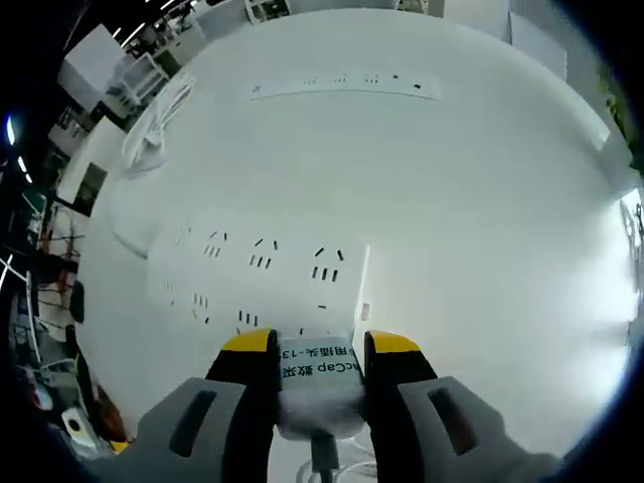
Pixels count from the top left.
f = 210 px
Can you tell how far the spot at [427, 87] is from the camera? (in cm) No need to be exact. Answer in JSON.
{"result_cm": 22}
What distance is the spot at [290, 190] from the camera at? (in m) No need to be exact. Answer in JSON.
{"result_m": 0.21}
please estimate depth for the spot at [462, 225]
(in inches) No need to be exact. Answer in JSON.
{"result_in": 7}
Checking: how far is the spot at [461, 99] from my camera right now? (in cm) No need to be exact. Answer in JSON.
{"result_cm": 21}
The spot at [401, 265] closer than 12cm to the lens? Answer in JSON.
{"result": false}
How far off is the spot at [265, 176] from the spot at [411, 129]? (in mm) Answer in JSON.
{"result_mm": 174}
